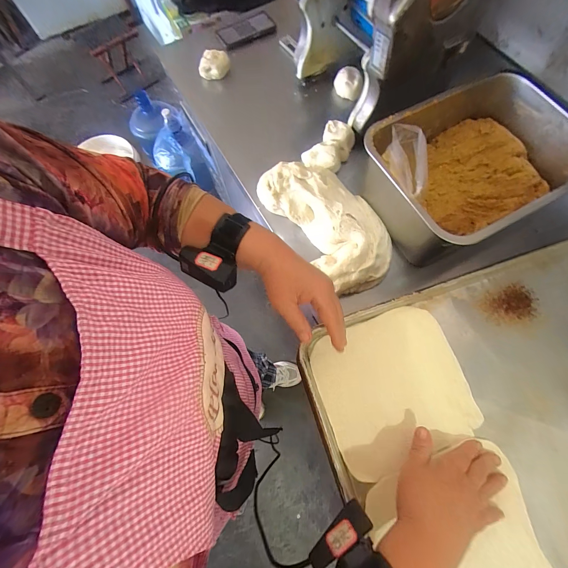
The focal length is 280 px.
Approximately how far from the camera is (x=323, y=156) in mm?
619

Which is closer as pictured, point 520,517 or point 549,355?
point 520,517

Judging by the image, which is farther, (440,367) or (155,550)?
(440,367)

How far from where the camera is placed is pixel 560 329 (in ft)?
1.333

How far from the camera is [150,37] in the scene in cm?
187.0

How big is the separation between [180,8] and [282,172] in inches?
32.87

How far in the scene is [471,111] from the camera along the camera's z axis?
0.579 m

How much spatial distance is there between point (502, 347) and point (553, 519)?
20.3 centimetres

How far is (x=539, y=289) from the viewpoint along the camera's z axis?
426 millimetres

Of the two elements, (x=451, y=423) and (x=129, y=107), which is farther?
(x=129, y=107)

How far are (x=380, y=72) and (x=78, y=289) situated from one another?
1.935 ft

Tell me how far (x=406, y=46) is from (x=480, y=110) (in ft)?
0.746

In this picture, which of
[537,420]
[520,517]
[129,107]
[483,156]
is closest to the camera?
[520,517]

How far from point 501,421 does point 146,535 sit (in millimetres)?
425

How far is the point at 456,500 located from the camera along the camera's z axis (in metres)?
0.284

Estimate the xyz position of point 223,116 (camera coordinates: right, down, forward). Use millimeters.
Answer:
(-185, -510, 847)

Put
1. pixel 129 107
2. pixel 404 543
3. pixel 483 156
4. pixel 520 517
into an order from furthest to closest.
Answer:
pixel 129 107
pixel 483 156
pixel 520 517
pixel 404 543

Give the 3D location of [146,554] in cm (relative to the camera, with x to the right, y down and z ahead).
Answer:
(-8.3, 16.3, 16.8)

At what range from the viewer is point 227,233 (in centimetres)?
32.7

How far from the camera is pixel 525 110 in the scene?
556mm

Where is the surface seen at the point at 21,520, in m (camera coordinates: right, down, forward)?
(-0.126, 0.114, 0.134)

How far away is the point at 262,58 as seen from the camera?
789mm

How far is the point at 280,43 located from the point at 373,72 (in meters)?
0.420
